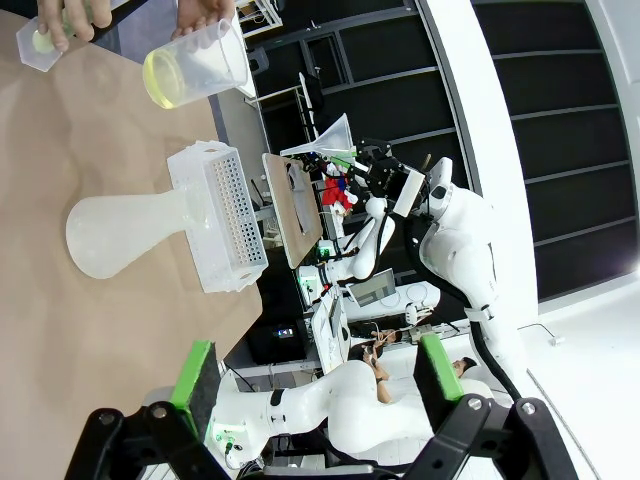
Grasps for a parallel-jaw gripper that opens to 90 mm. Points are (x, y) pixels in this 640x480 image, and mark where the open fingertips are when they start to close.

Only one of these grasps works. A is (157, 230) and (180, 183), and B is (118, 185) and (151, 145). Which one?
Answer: A

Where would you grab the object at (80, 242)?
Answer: [[157, 174], [178, 254]]

